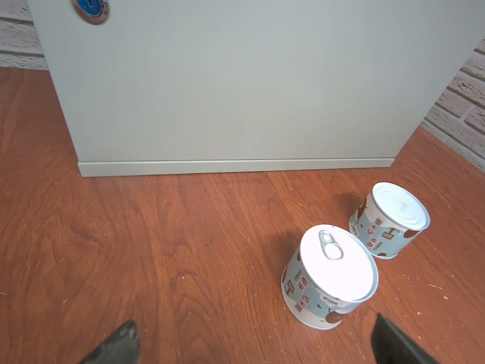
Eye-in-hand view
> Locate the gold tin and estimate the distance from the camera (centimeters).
can't see any gold tin
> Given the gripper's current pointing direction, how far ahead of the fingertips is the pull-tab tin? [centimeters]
9.1
